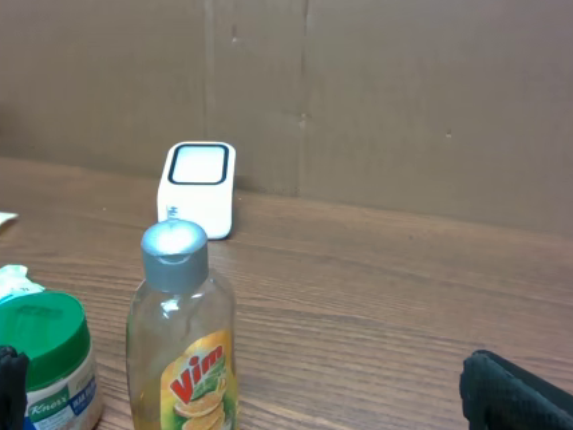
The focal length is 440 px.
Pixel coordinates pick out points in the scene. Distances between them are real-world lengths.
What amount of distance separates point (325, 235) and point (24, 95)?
597mm

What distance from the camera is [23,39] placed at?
0.690 meters

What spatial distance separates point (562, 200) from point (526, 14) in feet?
0.751

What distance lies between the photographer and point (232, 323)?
228mm

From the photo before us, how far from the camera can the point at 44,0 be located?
649mm

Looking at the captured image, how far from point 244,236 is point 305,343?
0.652 feet

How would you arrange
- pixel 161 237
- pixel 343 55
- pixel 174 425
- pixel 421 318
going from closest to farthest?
pixel 161 237, pixel 174 425, pixel 421 318, pixel 343 55

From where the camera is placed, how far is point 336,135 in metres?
0.607

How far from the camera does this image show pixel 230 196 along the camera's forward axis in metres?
0.520

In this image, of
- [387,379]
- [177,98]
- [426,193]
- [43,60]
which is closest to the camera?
[387,379]

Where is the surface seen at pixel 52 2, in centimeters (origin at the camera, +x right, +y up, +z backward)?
(-36.5, 33.3, -64.5)

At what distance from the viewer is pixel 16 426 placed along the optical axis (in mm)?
88

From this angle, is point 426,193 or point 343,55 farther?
point 426,193

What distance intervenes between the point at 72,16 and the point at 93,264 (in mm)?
423

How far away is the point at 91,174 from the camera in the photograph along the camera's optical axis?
715 mm

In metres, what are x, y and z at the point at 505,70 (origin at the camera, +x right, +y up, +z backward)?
(0.254, 0.168, -0.521)

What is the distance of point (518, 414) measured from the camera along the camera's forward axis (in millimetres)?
79

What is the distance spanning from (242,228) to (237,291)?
136mm

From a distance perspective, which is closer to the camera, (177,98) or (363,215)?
(363,215)

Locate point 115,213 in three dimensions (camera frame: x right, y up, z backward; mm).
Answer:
(-236, 2, -584)

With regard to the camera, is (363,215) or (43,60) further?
(43,60)

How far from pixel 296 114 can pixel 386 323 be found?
0.326 meters

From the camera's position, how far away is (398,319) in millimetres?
408
